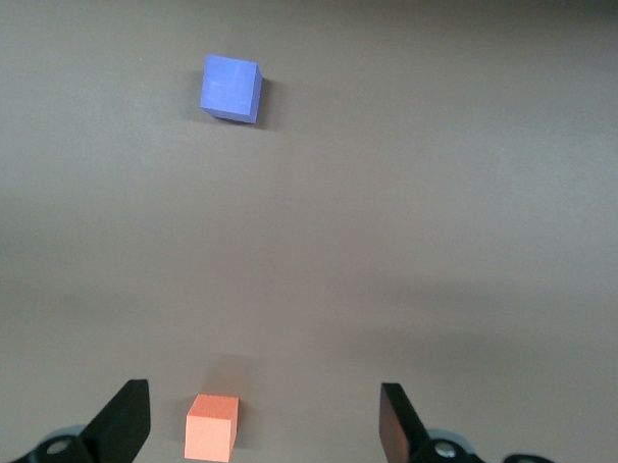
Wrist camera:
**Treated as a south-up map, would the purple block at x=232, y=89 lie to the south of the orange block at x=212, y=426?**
yes

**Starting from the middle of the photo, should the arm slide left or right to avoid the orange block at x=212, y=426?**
right

